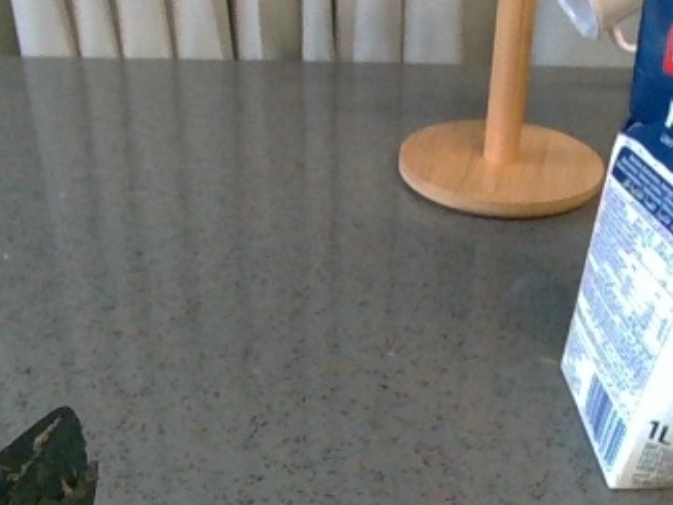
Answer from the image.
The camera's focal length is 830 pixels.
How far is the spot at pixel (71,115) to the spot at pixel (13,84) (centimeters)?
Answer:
Approximately 9.8 centimeters
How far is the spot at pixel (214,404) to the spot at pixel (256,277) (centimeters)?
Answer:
Approximately 10.0 centimeters
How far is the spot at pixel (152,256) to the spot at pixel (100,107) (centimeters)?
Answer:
Approximately 24.5 centimeters
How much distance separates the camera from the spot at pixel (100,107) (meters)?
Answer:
Approximately 0.641 meters
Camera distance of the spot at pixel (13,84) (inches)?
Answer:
Approximately 27.1 inches
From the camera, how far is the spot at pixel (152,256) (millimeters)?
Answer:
Approximately 442 millimeters
